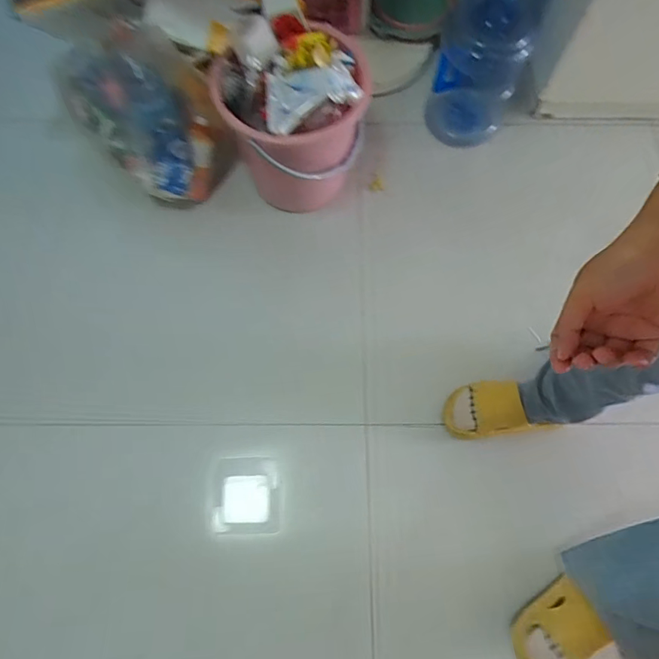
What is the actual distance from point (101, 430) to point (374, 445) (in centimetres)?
56.2

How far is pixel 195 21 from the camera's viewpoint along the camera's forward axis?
947 millimetres

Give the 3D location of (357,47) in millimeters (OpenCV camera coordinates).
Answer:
(67, -680, 1095)

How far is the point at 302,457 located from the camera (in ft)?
3.196

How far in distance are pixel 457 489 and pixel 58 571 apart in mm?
811

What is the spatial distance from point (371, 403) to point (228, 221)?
1.869 ft

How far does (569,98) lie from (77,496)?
4.611 feet

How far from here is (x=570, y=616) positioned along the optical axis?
0.761m

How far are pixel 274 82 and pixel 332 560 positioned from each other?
0.960m

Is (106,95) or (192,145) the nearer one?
(106,95)

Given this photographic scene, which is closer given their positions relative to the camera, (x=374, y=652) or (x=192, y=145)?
(x=374, y=652)

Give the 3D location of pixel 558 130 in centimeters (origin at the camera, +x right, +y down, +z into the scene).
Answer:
(60.3, -52.3, 119.3)

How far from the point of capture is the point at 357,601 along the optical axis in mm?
928

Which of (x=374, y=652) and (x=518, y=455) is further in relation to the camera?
(x=518, y=455)

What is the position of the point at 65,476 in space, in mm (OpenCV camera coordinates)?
(-524, 291, 900)

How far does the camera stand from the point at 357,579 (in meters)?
0.947

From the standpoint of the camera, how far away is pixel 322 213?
3.841 feet

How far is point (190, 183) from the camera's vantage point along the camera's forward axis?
1.017 meters

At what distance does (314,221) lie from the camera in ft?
3.894

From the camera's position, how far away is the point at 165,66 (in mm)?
922

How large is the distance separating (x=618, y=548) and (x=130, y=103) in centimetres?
116.2
